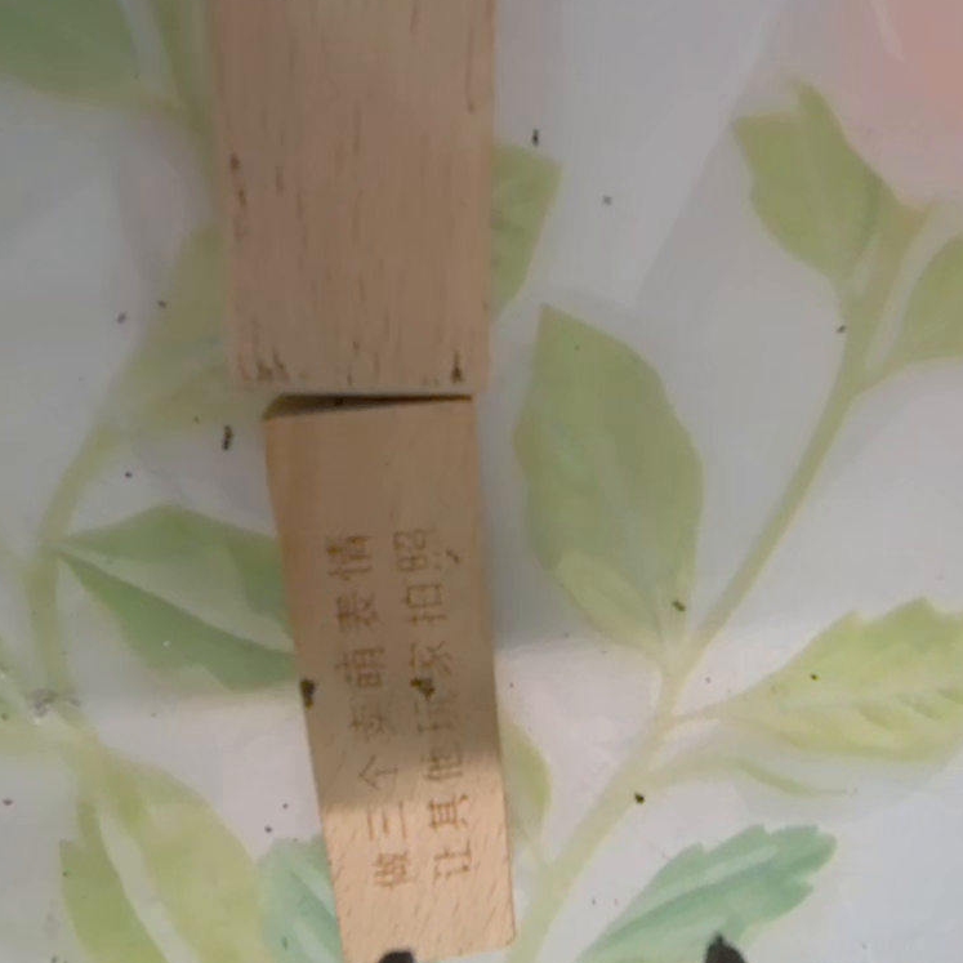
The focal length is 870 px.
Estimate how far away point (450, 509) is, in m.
0.11
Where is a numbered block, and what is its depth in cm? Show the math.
Pixel: (375, 469)
Opposite edges: (299, 687), (492, 670)
Size in pixels = √((492 - 299)² + (687 - 670)²) = 194 px
Actual size ≈ 2.4 cm
Depth = focal length × actual size / size in pixels = 870 × 2.4 / 194 = 10.8 cm
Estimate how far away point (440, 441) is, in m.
0.10
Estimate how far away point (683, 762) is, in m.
0.14
